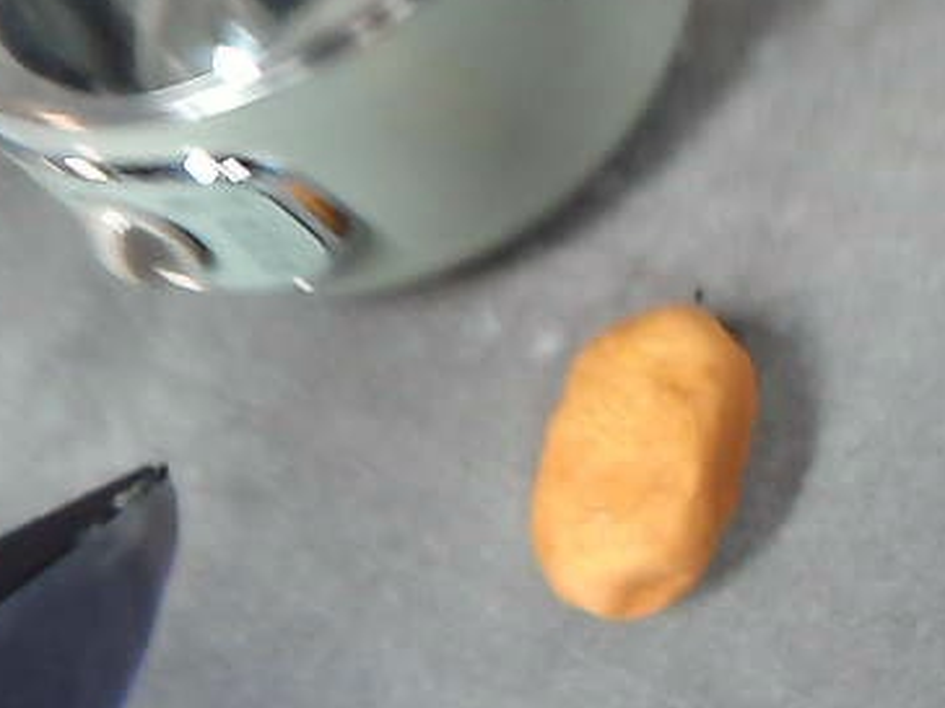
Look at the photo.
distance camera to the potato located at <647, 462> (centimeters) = 32
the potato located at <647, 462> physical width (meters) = 0.06
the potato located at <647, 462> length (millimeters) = 91
